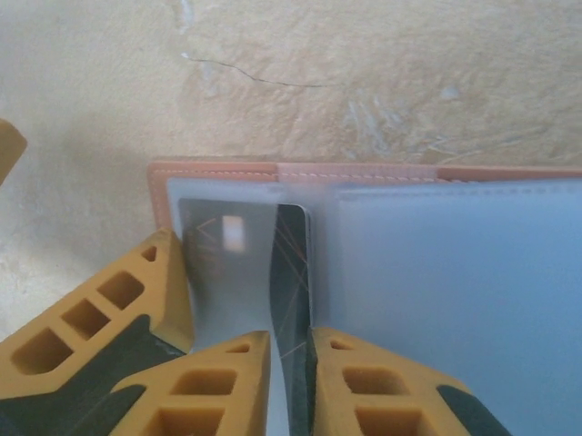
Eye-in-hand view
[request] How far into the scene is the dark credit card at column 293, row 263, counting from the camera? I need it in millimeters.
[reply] Approximately 106 millimeters.
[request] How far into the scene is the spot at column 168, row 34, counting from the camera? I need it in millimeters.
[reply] I'd estimate 114 millimeters.
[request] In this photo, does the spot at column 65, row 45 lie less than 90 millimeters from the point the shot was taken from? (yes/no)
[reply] no
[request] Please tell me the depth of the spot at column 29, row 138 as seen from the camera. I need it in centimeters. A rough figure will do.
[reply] It's about 18 centimeters away.
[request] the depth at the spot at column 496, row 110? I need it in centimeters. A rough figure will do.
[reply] 7 centimeters, roughly.
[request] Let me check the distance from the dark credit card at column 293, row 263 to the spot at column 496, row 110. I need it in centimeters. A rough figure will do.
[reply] The distance is about 6 centimeters.
